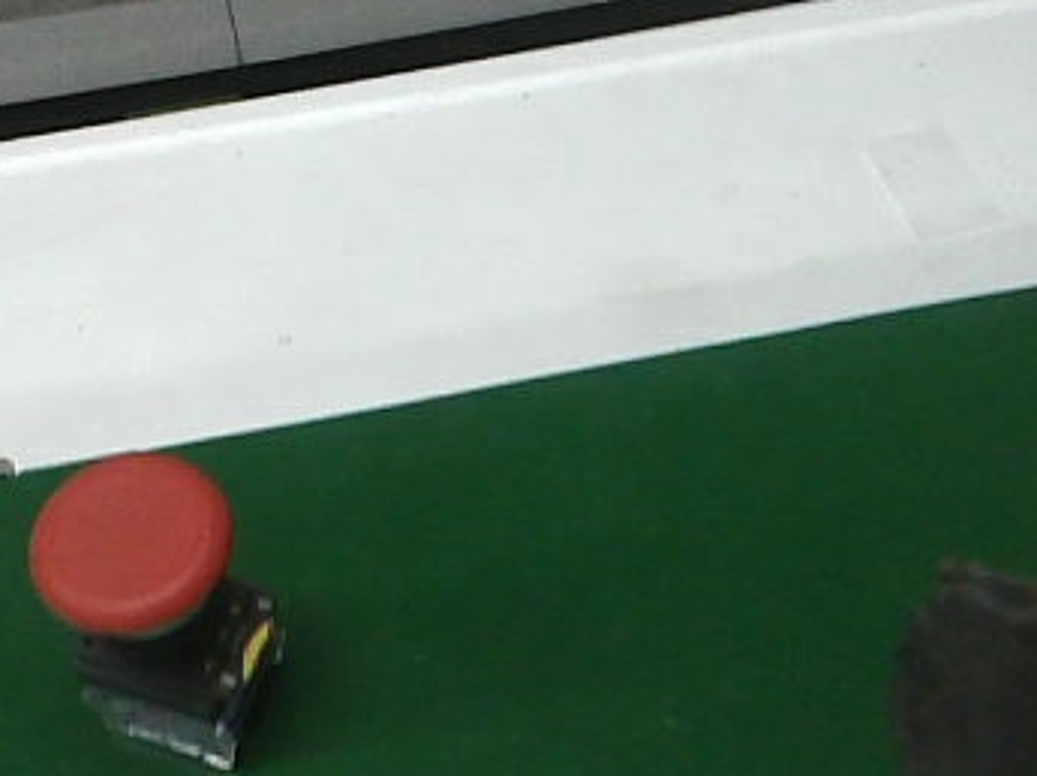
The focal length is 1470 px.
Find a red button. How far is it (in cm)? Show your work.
Pixel: (133, 536)
Opposite edges: (31, 545), (229, 545)
Apparent size = 229 - 31 = 198 px
Real size ≈ 3.8 cm
Depth = focal length * real size / apparent size = 1470 * 3.8 / 198 = 28.2 cm
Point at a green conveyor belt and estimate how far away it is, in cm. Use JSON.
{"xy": [575, 738], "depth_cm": 32.3}
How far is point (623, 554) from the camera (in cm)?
35.0
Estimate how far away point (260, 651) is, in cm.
31.7
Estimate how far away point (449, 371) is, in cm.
46.8
